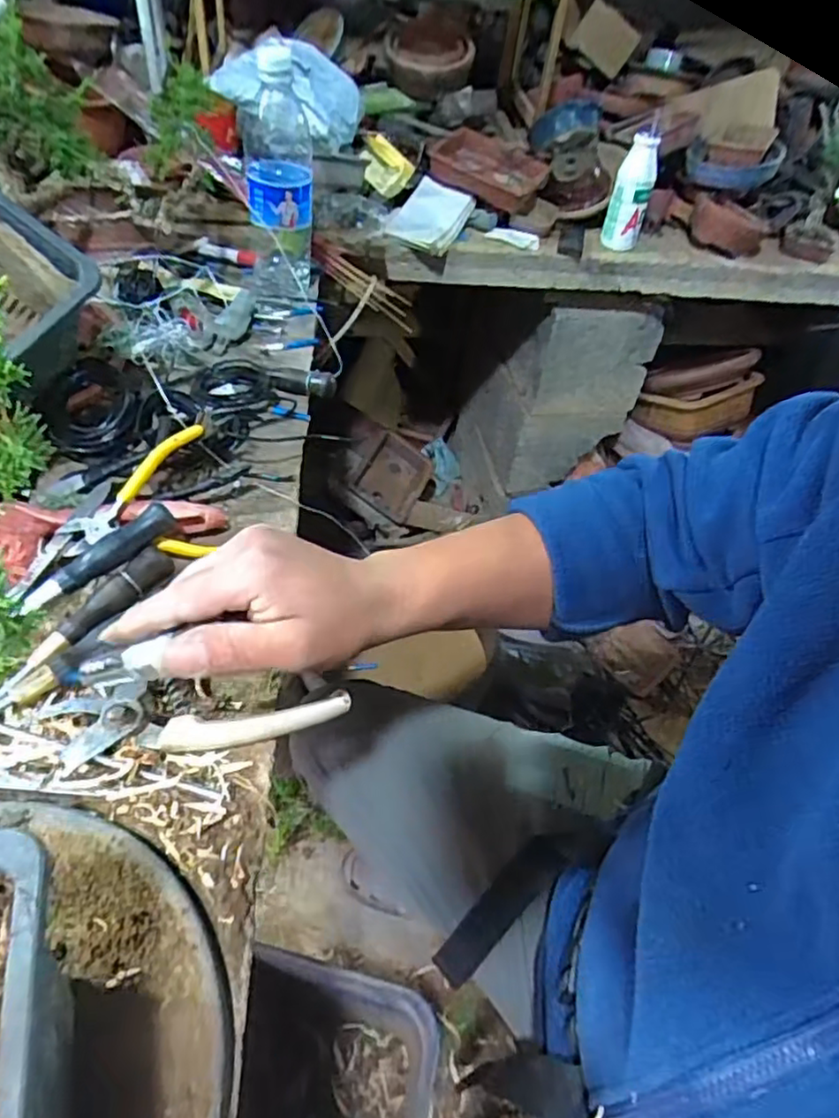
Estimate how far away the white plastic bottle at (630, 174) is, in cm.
89.5
